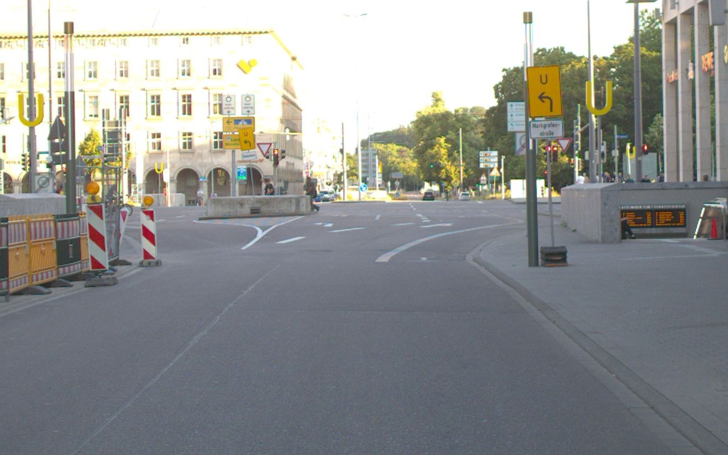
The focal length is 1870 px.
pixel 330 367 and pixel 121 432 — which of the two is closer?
pixel 121 432

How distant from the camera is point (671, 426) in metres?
12.3

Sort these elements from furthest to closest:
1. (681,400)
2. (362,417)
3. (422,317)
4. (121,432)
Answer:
(422,317)
(681,400)
(362,417)
(121,432)

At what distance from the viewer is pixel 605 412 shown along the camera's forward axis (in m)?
13.1

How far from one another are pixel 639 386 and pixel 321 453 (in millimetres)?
4141

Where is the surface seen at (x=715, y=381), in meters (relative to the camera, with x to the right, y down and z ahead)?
(2.72, 1.19, 14.51)

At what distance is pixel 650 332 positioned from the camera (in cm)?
1929

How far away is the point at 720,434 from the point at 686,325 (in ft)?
27.2

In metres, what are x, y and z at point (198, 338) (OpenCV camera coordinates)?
(-1.65, 1.10, 18.64)

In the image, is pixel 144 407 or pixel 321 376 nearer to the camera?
pixel 144 407

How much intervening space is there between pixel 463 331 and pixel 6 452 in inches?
378

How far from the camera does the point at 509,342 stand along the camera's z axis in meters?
18.8

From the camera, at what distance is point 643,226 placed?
4773cm

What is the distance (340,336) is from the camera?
19.1 metres

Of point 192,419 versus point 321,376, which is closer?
point 192,419

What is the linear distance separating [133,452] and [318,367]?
5.27m

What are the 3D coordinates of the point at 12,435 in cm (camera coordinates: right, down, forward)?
(-218, 128, 1165)

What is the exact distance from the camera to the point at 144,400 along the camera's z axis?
1339 centimetres

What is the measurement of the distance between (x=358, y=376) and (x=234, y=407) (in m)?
2.28

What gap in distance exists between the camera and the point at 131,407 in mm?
12927

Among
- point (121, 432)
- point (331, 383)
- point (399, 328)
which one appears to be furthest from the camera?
point (399, 328)

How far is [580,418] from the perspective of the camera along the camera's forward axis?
12701 mm

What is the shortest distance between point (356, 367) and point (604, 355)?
2418 millimetres
